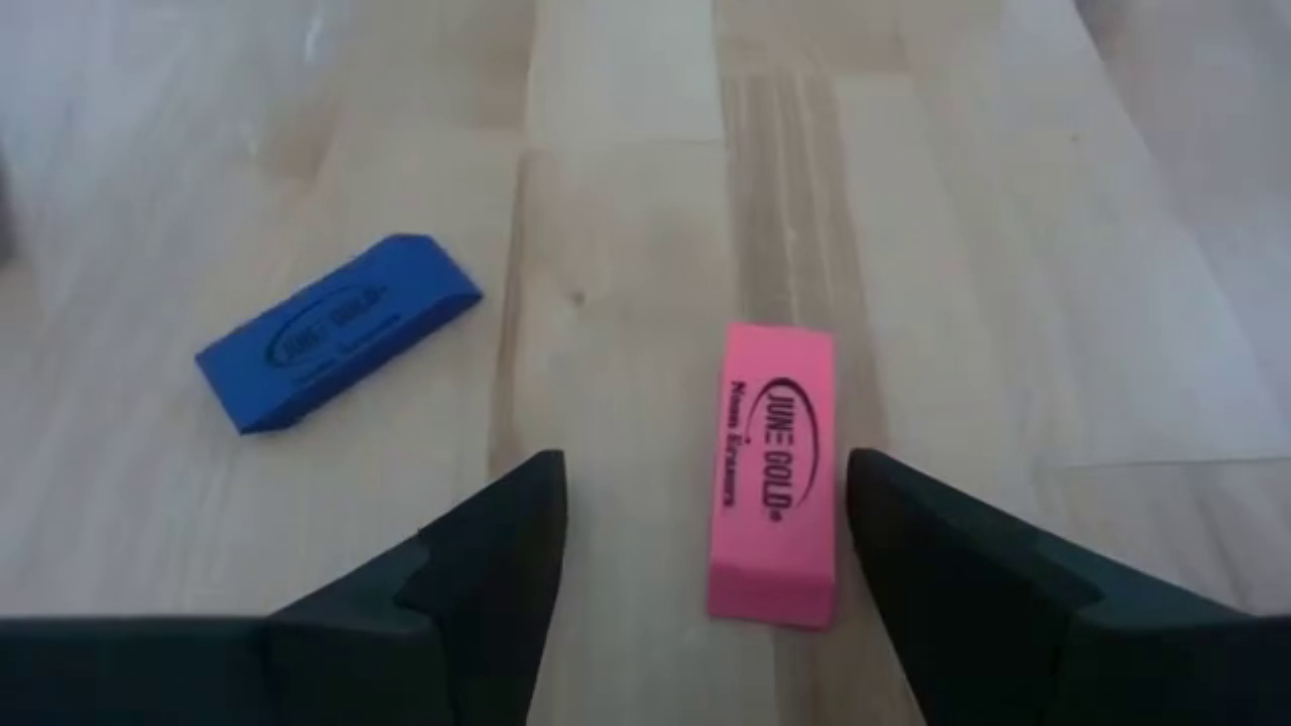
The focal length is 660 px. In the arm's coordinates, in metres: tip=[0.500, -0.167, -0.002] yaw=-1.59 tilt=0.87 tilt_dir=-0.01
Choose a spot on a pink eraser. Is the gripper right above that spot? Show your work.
Pink eraser: at (773, 474)
Spot straight below the gripper: (711, 482)
Gap right in the image ≈ 0.010 m
Gap up in the image ≈ -0.002 m
Image right, in the arm's axes = (cos(yaw), sin(yaw)) = (cos(-1.59), sin(-1.59)) = (-0.019, -1.000)
Image up, in the arm's axes = (-sin(yaw), cos(yaw)) = (1.000, -0.019)
Move = gap right × image right + gap up × image up = 0.010 × (-0.019, -1.000) + (-0.002) × (1.000, -0.019) = (-0.002, -0.010) m
Goal = tip + move = (0.500, -0.167) + (-0.002, -0.010) = (0.498, -0.177) m
Length of the move = √((-0.002)² + (-0.010)²) = 0.010 m
Lined up (within 0.02 m)? 0.010 < 0.02, so yes
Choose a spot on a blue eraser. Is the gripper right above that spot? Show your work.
Blue eraser: at (339, 361)
Spot straight below the gripper: (711, 482)
Gap right in the image ≈ -0.065 m
Gap up in the image ≈ 0.022 m
Image right, in the arm's axes = (cos(yaw), sin(yaw)) = (cos(-1.59), sin(-1.59)) = (-0.019, -1.000)
Image up, in the arm's axes = (-sin(yaw), cos(yaw)) = (1.000, -0.019)
Move = gap right × image right + gap up × image up = -0.065 × (-0.019, -1.000) + 0.022 × (1.000, -0.019) = (0.023, 0.065) m
Goal = tip + move = (0.500, -0.167) + (0.023, 0.065) = (0.523, -0.102) m
Length of the move = √(0.023² + 0.065²) = 0.069 m
Lined up (within 0.02 m)? 0.069 ≥ 0.02, so no
